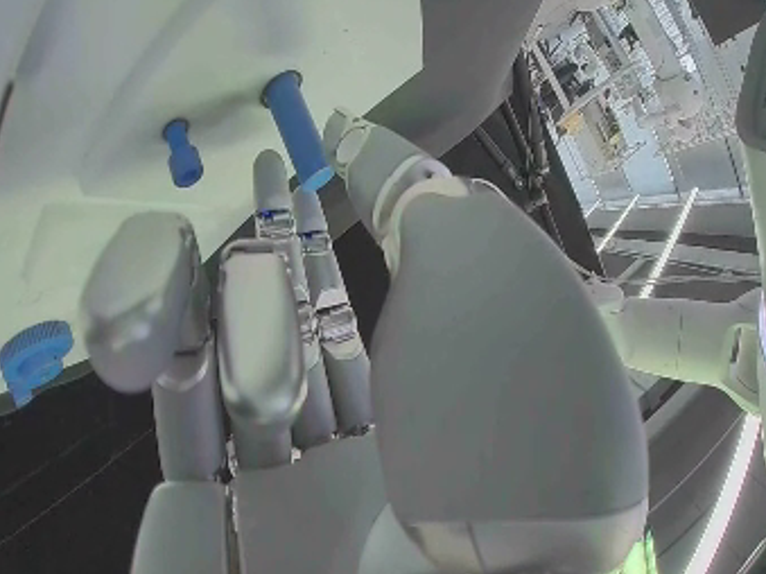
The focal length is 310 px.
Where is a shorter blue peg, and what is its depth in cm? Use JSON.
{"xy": [181, 148], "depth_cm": 10.0}
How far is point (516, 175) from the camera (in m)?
0.64
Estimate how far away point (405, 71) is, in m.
0.21
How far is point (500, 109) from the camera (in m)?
0.68
